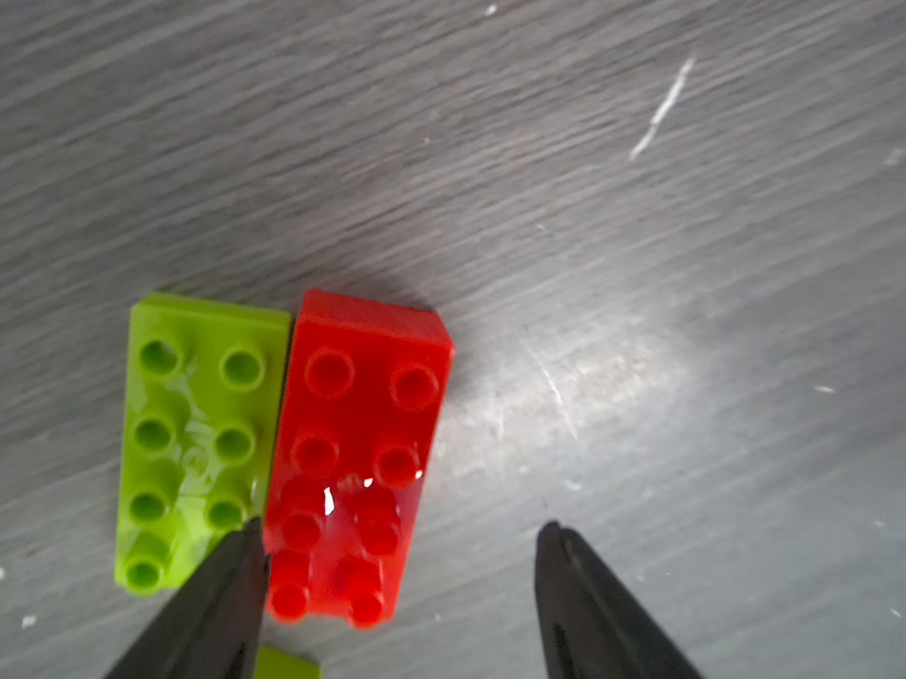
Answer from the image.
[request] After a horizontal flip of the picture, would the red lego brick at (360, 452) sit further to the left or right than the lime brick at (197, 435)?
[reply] Left
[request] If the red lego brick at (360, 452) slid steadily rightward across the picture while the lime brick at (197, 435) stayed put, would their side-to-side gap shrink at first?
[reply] No
